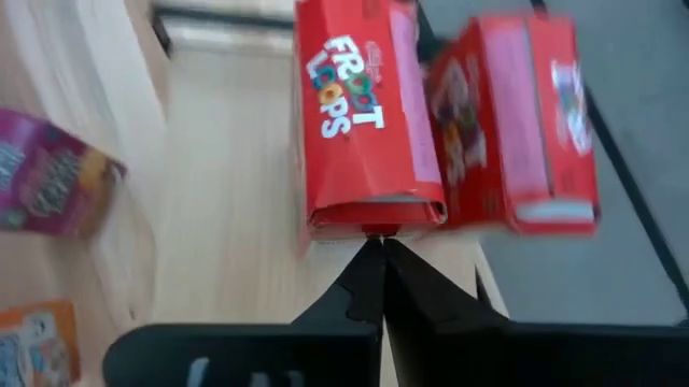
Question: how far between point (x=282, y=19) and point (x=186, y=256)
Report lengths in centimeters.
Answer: Around 14.5 cm.

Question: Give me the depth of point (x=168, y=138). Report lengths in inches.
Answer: Around 7.9 in.

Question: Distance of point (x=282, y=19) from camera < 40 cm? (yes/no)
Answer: Yes.

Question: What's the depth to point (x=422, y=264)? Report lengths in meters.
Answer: Around 0.084 m.

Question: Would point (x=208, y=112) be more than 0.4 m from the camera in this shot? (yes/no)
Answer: No.

